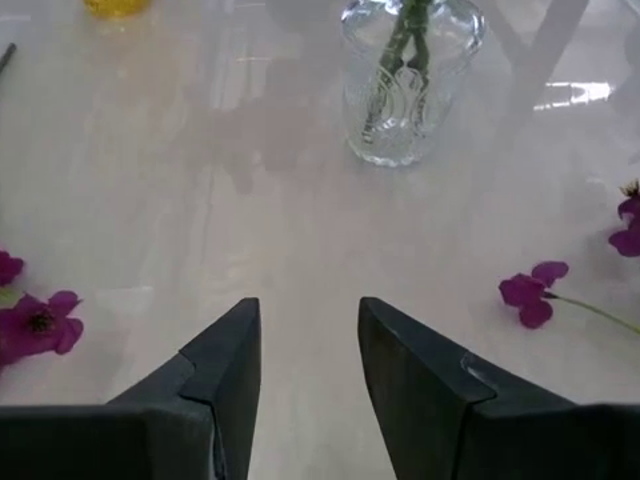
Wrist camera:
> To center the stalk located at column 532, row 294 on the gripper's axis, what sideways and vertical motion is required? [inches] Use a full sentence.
To center the stalk located at column 532, row 294 on the tool axis, the gripper moves 4.4 inches right and 1.3 inches down.
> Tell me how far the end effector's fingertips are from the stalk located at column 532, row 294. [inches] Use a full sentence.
The distance separating the stalk located at column 532, row 294 from the fingertips is 5.6 inches.
